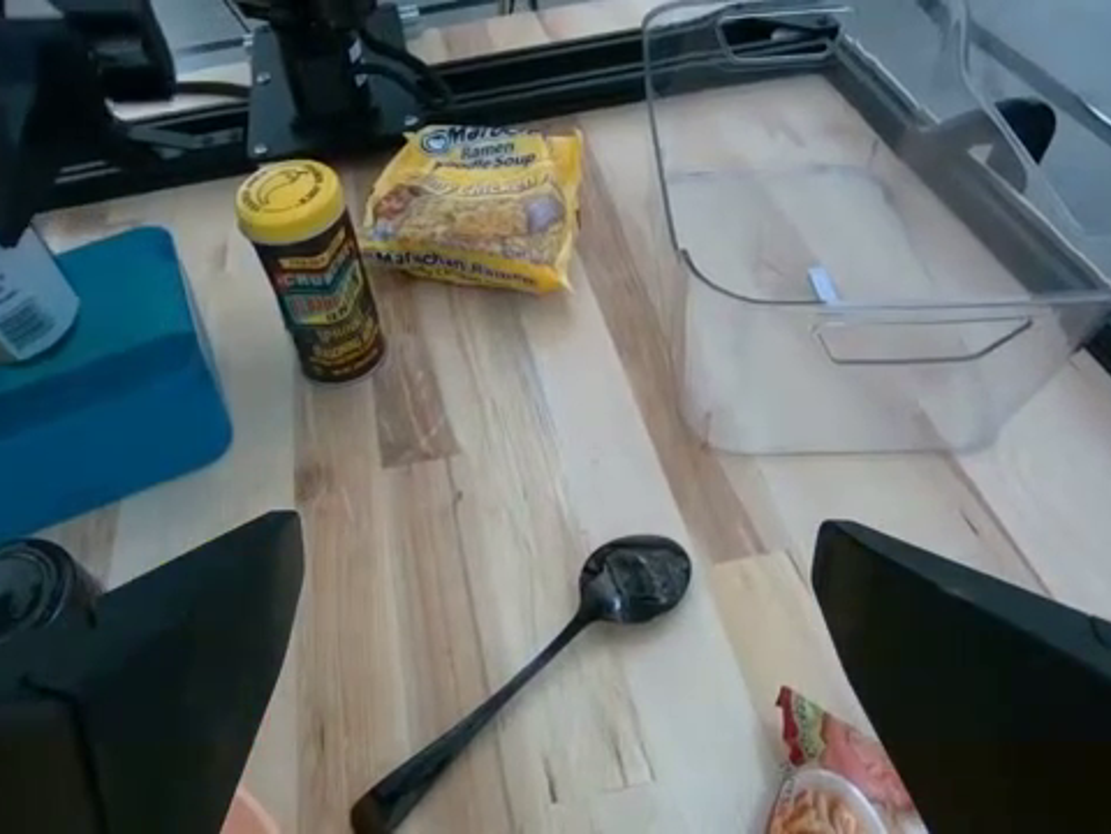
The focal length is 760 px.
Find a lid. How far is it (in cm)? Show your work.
Location: (290, 195)
Opposite edges: (237, 201), (343, 201)
Apparent size = 343 - 237 = 106 px
Real size ≈ 4.8 cm
Depth = focal length * real size / apparent size = 760 * 4.8 / 106 = 34.4 cm
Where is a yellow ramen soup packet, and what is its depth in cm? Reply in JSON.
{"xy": [471, 211], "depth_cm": 42.6}
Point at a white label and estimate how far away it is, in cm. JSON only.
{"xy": [8, 286], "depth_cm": 29.9}
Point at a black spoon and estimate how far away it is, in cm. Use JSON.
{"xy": [635, 575], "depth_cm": 31.5}
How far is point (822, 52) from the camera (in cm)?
56.5
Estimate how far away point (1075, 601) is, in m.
0.30
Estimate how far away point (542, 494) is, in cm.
35.4
